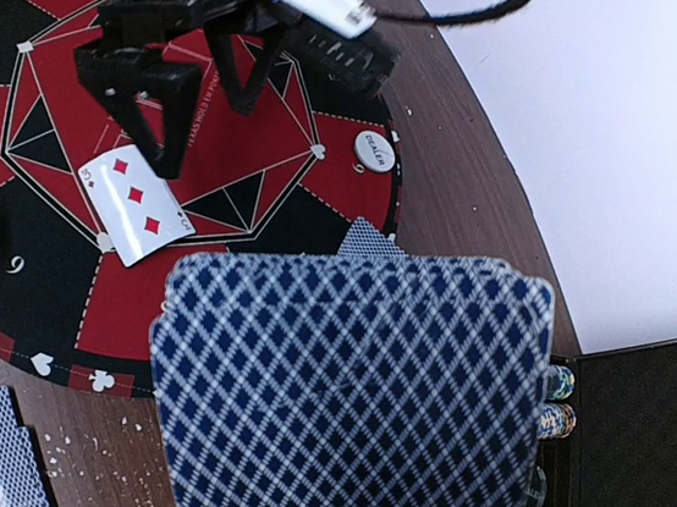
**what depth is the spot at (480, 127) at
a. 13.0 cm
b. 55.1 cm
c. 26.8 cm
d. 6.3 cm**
b. 55.1 cm

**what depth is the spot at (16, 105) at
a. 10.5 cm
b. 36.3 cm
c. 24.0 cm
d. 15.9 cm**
c. 24.0 cm

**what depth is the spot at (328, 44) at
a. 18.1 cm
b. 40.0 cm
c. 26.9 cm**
a. 18.1 cm

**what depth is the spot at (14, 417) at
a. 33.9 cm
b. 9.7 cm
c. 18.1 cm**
c. 18.1 cm

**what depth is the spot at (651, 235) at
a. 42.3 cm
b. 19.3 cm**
a. 42.3 cm

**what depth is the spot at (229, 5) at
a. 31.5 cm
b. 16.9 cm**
b. 16.9 cm

